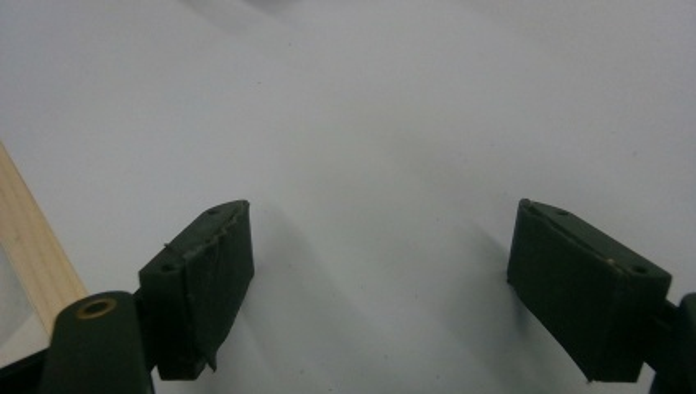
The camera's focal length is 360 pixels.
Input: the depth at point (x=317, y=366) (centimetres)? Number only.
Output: 9
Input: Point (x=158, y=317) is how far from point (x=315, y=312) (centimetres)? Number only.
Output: 5
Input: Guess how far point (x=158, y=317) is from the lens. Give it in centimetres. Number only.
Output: 6
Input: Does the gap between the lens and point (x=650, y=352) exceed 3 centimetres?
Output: Yes.
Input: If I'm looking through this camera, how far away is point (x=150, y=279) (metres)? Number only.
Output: 0.06
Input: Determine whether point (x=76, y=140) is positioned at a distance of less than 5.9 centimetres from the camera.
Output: No.
